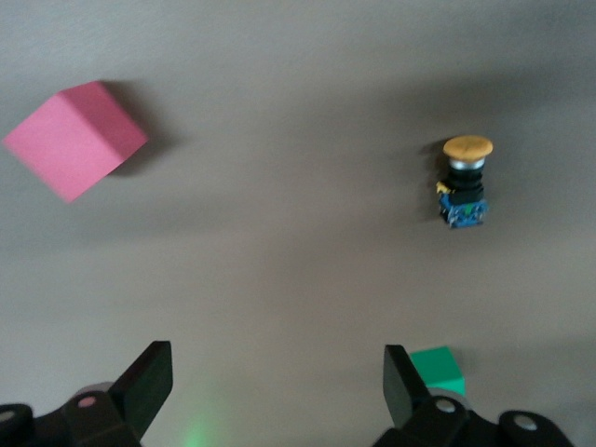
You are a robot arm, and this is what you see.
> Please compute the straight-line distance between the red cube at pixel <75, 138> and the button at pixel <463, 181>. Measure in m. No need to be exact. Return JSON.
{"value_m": 0.31}
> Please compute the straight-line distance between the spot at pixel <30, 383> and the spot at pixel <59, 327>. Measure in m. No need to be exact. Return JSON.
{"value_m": 0.11}
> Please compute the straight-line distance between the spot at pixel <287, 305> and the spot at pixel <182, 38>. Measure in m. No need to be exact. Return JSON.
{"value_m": 0.28}
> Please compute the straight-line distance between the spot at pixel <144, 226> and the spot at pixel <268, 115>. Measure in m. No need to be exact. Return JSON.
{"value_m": 0.16}
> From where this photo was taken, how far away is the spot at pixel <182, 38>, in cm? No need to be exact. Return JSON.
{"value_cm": 28}
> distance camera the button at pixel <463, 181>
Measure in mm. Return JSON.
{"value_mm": 319}
